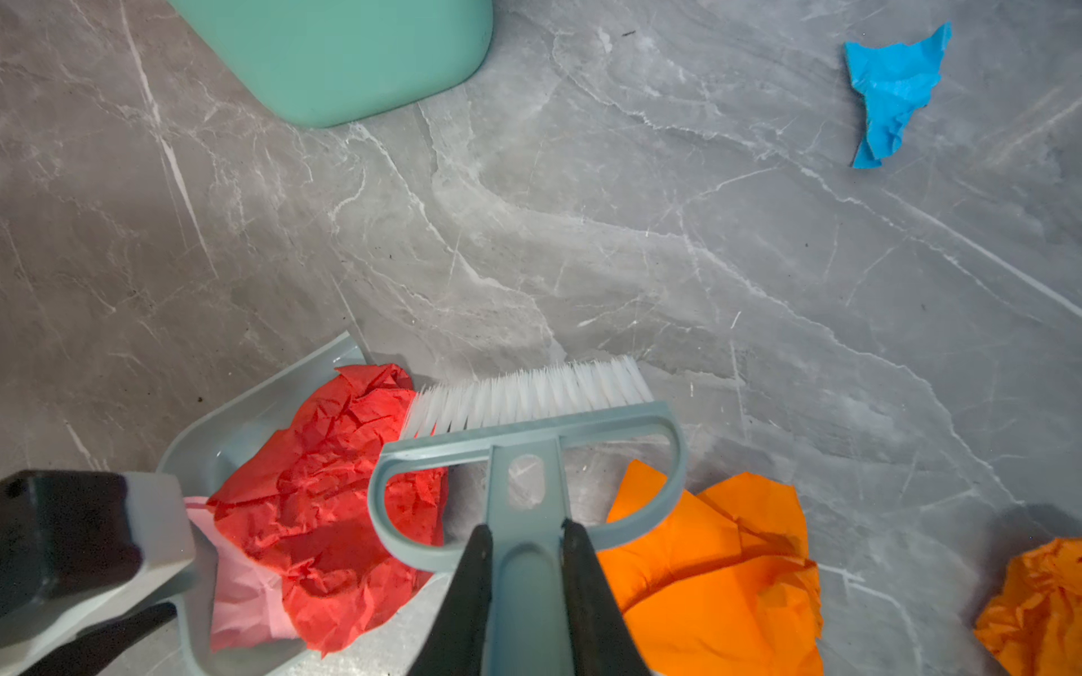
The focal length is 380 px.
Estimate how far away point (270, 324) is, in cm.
24.0
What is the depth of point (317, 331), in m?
0.236
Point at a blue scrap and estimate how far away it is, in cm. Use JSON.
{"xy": [892, 74], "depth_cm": 25.7}
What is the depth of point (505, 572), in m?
0.075
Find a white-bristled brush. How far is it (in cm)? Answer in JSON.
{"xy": [592, 386], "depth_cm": 14.2}
